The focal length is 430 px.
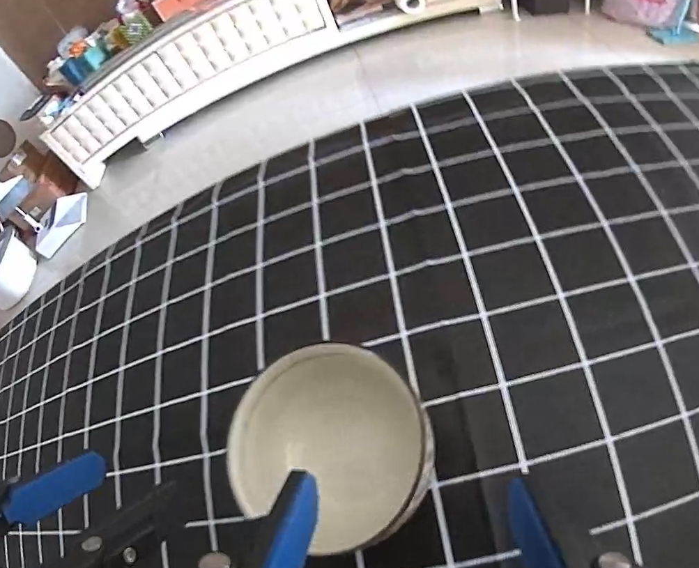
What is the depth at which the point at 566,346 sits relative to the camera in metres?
0.226

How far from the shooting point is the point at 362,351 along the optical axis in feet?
0.677

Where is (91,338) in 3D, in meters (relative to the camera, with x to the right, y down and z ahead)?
(-0.271, 0.041, 0.386)

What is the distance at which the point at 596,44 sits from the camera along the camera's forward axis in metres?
1.073

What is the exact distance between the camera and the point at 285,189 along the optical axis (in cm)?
37.8

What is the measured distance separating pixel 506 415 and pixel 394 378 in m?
0.076

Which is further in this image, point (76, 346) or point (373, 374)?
point (76, 346)

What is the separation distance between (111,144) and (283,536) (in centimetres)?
179.3

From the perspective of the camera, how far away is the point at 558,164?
11.69 inches

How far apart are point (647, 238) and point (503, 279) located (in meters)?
0.112

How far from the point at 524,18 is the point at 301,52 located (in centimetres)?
79.1

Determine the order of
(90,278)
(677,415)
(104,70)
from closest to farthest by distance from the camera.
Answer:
(677,415) → (90,278) → (104,70)

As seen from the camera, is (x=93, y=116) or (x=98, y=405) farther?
(x=93, y=116)

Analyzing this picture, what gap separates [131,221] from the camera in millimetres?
1297

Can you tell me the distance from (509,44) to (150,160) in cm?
131.1

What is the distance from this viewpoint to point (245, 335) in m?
0.309

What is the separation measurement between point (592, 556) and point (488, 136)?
0.334m

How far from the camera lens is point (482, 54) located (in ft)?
3.823

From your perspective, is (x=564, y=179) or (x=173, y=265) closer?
(x=564, y=179)

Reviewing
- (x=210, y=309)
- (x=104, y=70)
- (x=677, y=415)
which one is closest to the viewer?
(x=677, y=415)

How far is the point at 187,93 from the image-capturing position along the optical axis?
54.72 inches

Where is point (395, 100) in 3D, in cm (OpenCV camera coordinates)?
(11.2, -53.0, 113.9)

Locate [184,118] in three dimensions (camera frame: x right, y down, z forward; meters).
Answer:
(-0.672, -0.685, 1.543)
